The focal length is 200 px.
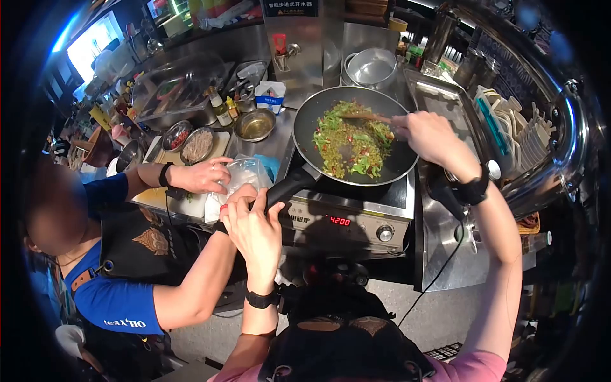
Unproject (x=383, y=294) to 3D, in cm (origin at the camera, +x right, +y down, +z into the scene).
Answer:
(51.5, 73.5, 121.5)

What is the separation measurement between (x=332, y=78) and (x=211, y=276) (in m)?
0.775

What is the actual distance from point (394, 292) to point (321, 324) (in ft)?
3.921

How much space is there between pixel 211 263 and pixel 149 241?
0.579 ft

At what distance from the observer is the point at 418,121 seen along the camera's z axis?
0.813ft

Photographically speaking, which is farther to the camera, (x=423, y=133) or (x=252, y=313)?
(x=252, y=313)

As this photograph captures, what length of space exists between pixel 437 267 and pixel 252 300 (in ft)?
1.433

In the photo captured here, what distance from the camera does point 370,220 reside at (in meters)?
0.460

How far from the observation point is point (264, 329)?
0.971 feet

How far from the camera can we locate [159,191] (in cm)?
60.0

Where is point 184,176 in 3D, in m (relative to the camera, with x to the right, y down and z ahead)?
(-0.310, -0.042, 0.398)

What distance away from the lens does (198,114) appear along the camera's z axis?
0.680 m

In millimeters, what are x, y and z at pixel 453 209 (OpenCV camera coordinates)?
(219, 25, 244)

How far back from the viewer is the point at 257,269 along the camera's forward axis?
276 millimetres

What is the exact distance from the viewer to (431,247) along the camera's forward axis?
0.425 m

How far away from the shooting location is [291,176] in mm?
362

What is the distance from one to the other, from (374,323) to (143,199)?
892mm

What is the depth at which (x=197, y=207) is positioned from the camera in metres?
0.565

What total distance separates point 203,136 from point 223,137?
0.264 feet
